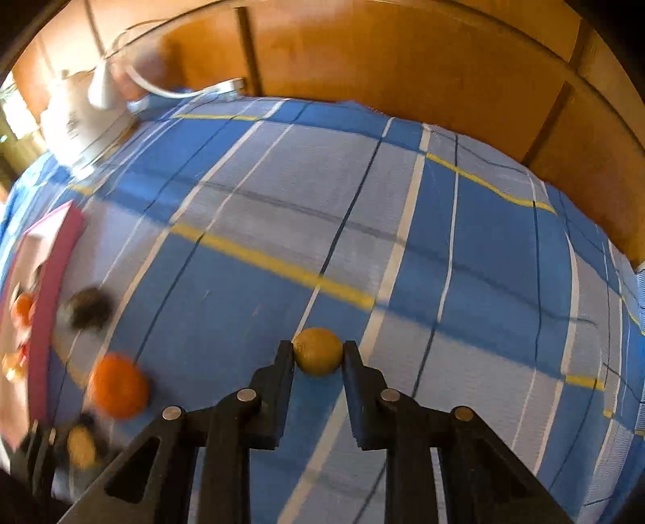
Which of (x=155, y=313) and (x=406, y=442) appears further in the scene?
(x=155, y=313)

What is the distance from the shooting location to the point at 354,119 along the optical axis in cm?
21.9

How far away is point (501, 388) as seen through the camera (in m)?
0.12

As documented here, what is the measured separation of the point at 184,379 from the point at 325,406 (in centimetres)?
8.7

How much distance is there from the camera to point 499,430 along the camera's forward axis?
0.11 meters

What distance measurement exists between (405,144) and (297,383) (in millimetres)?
223

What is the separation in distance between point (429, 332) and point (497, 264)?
8.3 centimetres

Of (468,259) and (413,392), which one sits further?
(468,259)

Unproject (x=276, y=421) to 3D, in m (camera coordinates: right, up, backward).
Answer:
(-0.013, -0.044, -0.069)

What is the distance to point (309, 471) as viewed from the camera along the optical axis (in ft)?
0.35

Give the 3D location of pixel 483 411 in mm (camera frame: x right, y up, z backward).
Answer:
(104, -82, -114)

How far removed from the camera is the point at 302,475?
10.6cm

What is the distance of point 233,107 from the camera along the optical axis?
0.25 meters

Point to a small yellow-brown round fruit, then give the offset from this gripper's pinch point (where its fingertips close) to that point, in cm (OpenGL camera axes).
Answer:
[317, 356], offset (-0.1, 0.3, 2.3)

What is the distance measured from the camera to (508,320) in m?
0.14

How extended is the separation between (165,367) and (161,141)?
27.1 centimetres

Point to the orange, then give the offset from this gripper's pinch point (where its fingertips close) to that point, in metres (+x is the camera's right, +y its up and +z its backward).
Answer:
[118,385], offset (-0.115, -0.023, 0.031)

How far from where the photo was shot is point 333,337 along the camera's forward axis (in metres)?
0.11

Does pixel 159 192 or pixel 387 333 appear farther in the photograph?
pixel 159 192
